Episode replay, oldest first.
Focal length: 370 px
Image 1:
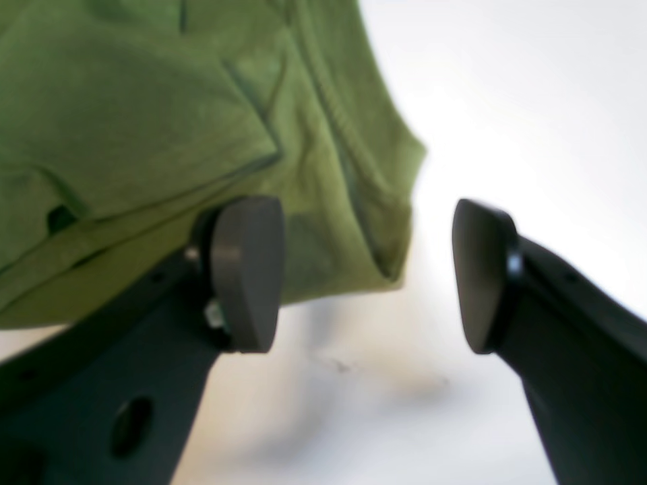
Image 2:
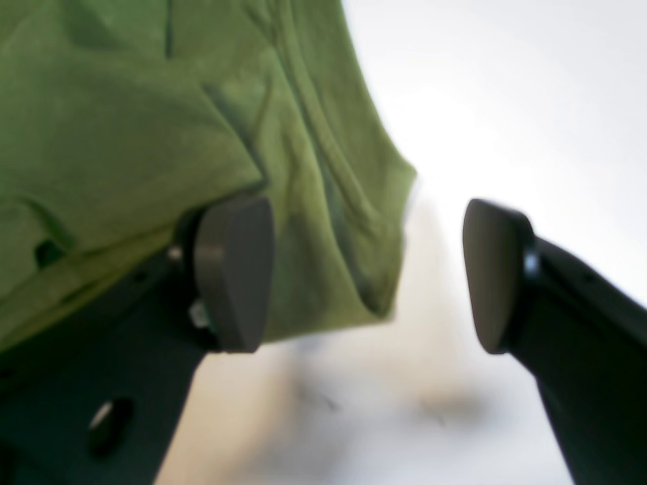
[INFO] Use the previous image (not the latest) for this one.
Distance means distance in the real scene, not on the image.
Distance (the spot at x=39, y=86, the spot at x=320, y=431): 6 inches
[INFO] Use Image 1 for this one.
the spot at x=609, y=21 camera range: 5 inches
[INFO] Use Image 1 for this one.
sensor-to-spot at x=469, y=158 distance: 5 inches
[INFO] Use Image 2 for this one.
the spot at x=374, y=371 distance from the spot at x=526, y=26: 5 inches
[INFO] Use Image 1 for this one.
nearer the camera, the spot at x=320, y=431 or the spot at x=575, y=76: The spot at x=575, y=76
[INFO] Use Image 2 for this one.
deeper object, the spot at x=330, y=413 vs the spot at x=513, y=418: The spot at x=330, y=413
